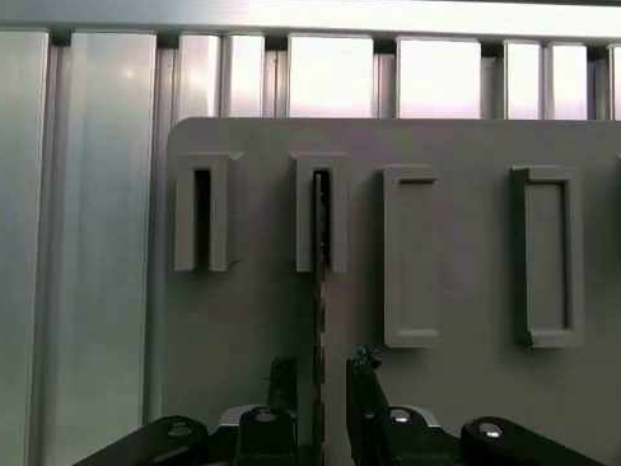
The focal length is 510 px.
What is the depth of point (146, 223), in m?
0.180
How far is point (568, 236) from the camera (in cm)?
16.4
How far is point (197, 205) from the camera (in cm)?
15.3
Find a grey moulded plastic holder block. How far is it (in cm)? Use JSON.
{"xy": [204, 189], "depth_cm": 15.6}
